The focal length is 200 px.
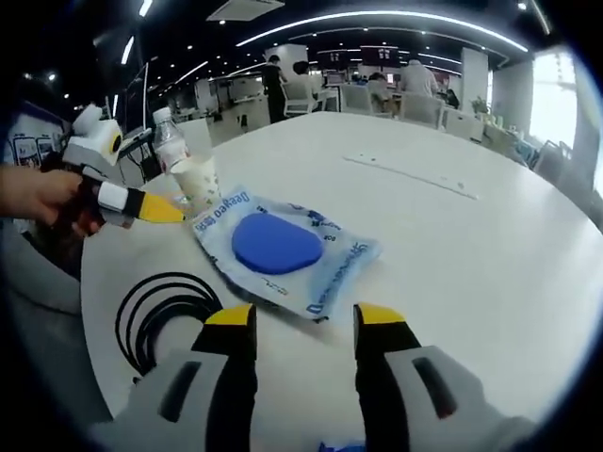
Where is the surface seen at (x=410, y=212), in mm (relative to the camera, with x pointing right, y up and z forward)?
(148, 13, 252)

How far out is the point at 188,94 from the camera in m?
4.100

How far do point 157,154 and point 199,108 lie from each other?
5931 millimetres

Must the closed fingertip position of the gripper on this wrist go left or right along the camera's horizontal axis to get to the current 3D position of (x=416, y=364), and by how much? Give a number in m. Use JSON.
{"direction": "right", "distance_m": 0.028}

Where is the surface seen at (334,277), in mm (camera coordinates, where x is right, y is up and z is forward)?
(26, -48, 167)

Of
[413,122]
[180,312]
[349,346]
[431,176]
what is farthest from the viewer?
[413,122]

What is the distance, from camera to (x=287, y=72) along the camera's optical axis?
2.711 meters

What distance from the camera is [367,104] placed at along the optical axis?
1937 millimetres

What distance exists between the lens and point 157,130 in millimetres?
240

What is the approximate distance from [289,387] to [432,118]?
2.298 metres

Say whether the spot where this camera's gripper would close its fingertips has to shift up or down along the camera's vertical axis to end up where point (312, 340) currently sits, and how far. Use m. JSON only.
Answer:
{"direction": "down", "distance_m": 0.039}

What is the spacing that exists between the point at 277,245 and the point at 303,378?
13.3 centimetres

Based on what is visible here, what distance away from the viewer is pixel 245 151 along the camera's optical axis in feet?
1.681

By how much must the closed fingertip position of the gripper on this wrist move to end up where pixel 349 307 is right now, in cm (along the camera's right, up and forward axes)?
(2.7, -1.9, 3.1)

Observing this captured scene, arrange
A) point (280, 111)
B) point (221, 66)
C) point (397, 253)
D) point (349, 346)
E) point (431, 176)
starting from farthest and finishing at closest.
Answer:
point (221, 66) > point (280, 111) > point (431, 176) > point (397, 253) > point (349, 346)

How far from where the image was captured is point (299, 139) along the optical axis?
54.1 centimetres

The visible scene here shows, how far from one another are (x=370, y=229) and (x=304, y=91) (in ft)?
9.022

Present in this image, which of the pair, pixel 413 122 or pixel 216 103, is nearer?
pixel 413 122

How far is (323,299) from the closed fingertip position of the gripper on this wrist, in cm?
2.0

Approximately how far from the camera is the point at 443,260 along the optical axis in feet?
0.596

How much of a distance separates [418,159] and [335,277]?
38.9 cm

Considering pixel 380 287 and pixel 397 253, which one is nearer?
pixel 380 287

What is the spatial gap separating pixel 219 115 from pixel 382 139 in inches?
227.37

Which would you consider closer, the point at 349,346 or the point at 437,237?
the point at 349,346

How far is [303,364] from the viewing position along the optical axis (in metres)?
0.121

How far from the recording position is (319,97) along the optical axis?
2653 mm

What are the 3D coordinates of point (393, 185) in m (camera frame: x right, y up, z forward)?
(0.150, 0.061, 0.310)
